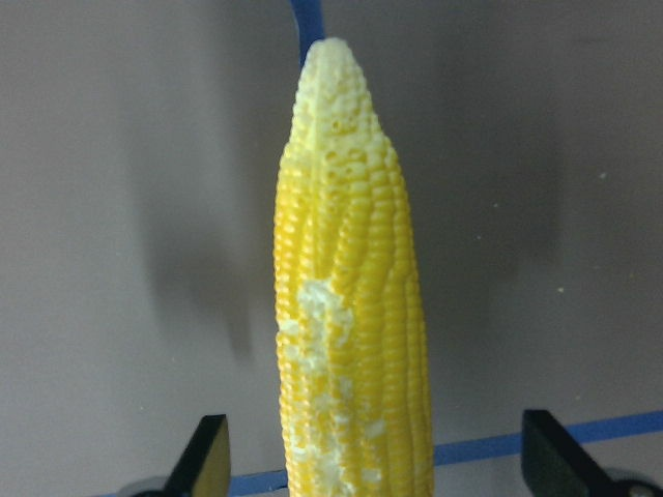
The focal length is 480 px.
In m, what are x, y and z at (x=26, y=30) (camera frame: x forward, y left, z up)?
(0.161, 0.104, 0.074)

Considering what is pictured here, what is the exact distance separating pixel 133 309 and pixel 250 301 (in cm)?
4.5

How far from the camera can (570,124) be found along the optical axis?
0.172m

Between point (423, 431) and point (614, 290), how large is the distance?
0.097m

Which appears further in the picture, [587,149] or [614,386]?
[614,386]

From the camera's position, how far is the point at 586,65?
0.168 m

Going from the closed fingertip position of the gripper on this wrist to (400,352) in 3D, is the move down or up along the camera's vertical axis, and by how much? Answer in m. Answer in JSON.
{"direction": "up", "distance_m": 0.027}

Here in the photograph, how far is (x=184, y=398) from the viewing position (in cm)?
19.5

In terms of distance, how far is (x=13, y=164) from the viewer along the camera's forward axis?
0.562 feet

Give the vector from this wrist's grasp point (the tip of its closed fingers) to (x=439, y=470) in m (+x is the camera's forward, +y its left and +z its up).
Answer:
(0.045, -0.033, -0.037)

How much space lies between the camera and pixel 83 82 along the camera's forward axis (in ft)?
0.542

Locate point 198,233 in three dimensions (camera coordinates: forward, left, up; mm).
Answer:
(179, 51, 6)

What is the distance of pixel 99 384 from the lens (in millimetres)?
193

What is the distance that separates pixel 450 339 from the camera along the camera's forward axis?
19.1 cm

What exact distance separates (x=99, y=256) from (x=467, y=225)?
138 mm

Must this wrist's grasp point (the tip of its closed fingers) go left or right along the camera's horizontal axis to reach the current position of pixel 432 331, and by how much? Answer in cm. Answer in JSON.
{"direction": "right", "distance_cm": 2.6}

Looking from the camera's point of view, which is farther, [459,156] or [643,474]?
[643,474]

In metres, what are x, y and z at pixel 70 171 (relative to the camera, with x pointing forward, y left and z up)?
(0.172, 0.095, 0.028)

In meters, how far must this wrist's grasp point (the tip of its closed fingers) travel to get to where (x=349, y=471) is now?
0.019

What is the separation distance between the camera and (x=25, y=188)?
173mm

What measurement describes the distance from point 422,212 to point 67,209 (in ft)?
0.427

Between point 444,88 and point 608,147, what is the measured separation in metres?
0.064

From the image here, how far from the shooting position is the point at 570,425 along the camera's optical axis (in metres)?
0.201

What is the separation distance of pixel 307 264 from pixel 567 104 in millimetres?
111
